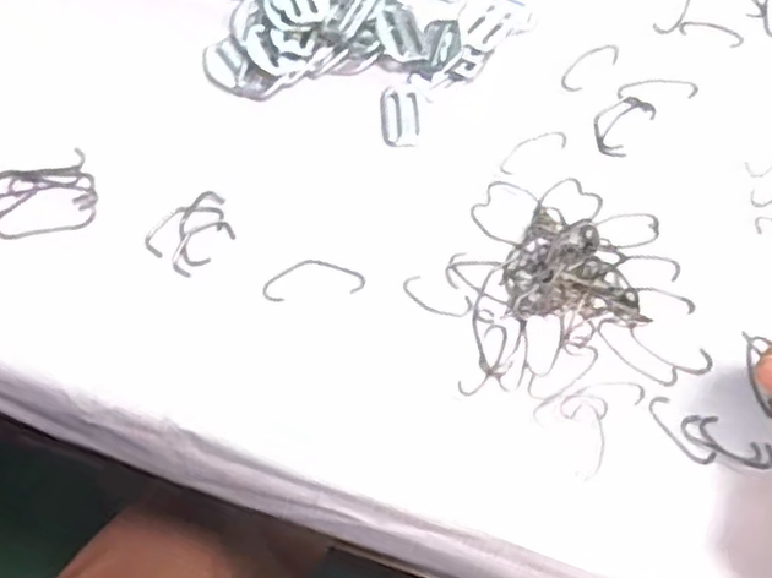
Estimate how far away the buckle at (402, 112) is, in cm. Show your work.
Edges: (399, 84), (402, 147)
Real size ~ 3.1 cm
Apparent size = sqrt((402 - 399)**2 + (147 - 84)**2) = 63 px
Focal length ~ 810 px
Distance = focal length * real size / apparent size = 810 * 3.1 / 63 = 39.9 cm
